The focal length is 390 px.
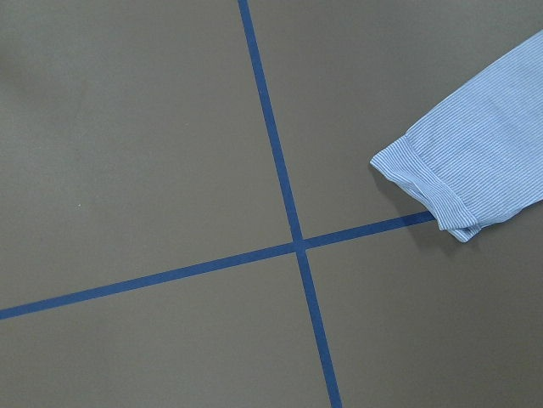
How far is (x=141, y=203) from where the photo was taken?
41.3 cm

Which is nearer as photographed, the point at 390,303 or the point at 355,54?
the point at 390,303

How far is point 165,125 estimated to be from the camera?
421 millimetres

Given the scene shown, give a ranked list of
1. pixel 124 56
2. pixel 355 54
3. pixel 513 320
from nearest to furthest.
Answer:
pixel 513 320
pixel 355 54
pixel 124 56

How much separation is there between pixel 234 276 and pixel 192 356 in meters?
0.088

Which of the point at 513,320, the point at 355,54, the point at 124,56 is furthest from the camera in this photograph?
the point at 124,56

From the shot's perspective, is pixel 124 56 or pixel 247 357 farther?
pixel 124 56

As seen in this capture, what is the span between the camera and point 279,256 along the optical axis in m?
0.390

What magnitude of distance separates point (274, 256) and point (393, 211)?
0.124 metres

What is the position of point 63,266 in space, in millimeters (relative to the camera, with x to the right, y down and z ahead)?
(-219, 63, 414)

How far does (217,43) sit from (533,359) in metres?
0.436

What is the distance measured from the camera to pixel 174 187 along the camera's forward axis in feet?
1.349

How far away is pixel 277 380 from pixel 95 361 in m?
0.185

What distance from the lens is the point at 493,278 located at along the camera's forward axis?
365 millimetres

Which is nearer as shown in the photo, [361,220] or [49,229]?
[361,220]

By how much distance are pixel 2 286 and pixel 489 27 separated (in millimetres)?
572

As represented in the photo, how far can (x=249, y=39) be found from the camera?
42.3 centimetres

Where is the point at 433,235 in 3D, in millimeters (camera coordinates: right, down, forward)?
(154, 28, 376)

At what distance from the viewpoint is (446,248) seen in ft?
1.223

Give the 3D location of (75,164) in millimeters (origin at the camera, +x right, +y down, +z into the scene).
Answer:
(-212, -45, 427)

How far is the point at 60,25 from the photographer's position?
452 mm

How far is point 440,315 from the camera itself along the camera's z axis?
1.201 ft

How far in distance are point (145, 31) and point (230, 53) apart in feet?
0.333
